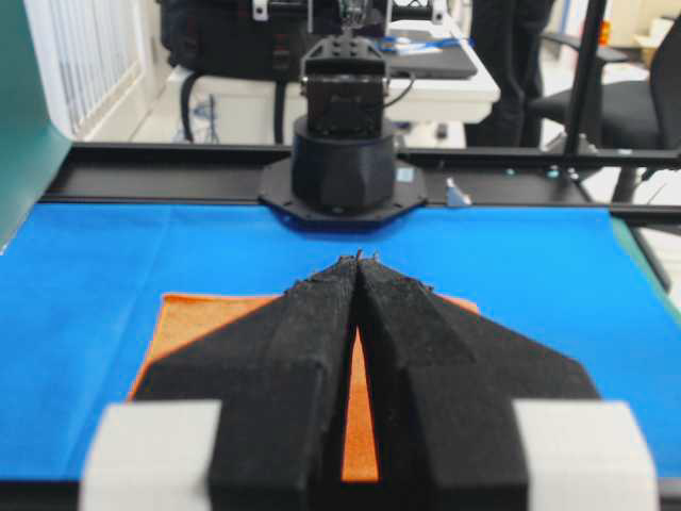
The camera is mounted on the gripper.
| point [467, 186] distance from lens | 35.6 inches |
| which nearer point [576, 228] or point [83, 437] | point [83, 437] |
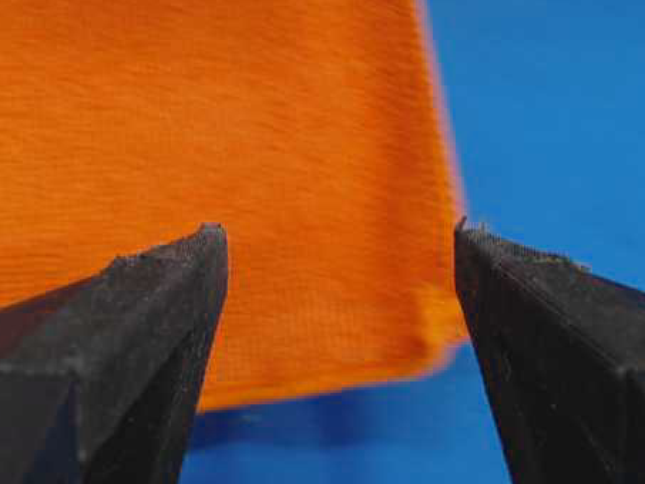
| point [98, 232] distance from lens | 8.2 inches |
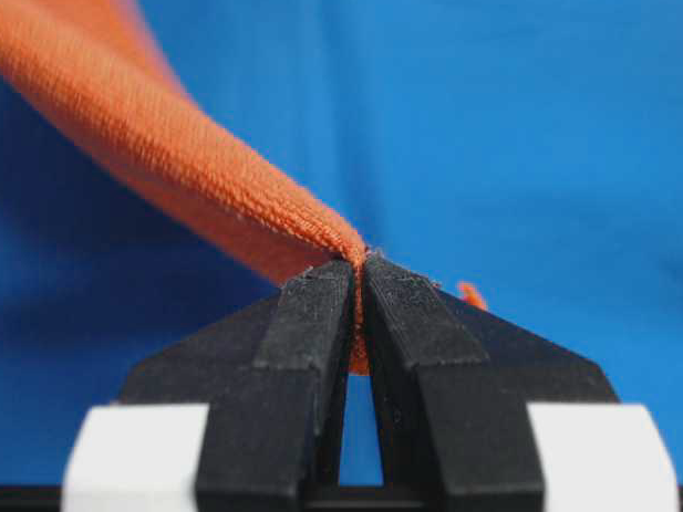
| point [11, 267] distance from lens | 12.2 inches |
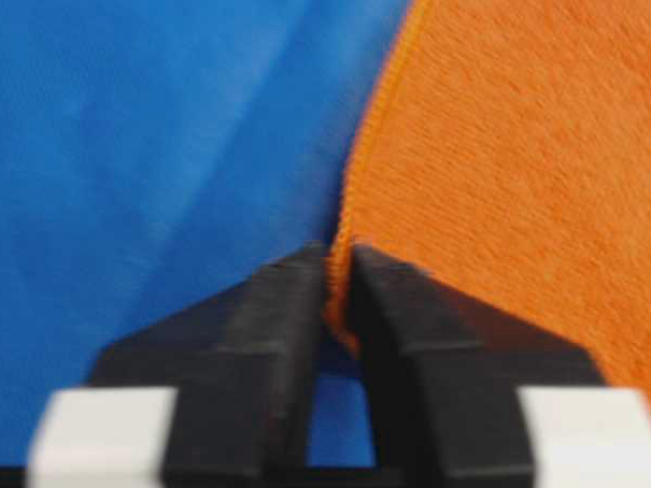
| point [611, 46] distance from lens | 7.5 inches |
